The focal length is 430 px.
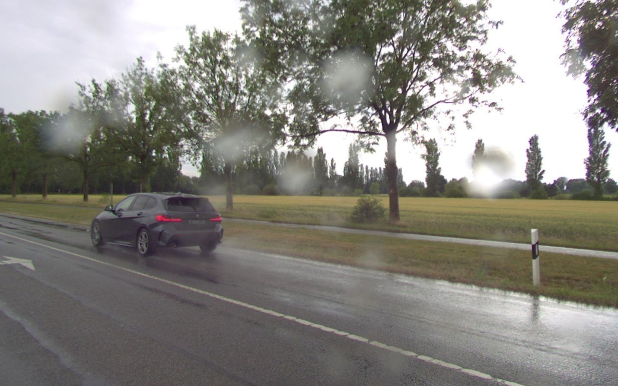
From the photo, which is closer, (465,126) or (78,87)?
(465,126)

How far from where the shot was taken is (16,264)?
8831 mm

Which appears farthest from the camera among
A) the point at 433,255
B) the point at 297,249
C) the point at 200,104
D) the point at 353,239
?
the point at 200,104

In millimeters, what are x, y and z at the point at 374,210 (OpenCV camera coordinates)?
(3362, 847, 21704)

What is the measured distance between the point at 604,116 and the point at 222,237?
38.4 ft

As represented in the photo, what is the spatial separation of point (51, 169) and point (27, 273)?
4958 cm

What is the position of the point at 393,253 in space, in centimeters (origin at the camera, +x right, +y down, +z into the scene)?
(220, 153, 1114)

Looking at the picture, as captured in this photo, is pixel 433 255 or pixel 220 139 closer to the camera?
pixel 433 255

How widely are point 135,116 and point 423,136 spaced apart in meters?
29.2

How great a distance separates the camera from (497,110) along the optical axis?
20.0 m

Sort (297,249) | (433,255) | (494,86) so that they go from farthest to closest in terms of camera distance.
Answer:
(494,86) → (297,249) → (433,255)

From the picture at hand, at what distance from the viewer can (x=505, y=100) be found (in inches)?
775

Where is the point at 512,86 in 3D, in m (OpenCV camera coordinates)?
(9.73, -4.95, 19.93)

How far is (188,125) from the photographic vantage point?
2638 centimetres

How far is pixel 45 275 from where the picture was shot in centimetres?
751

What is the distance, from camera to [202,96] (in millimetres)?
28419

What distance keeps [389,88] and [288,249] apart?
18.6ft

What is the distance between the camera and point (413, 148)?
22.3m

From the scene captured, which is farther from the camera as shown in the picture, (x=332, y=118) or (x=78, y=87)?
(x=78, y=87)

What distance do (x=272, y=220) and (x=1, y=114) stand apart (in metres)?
61.4

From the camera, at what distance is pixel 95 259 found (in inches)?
375

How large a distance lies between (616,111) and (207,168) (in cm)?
2565

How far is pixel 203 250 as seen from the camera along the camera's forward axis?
8595mm
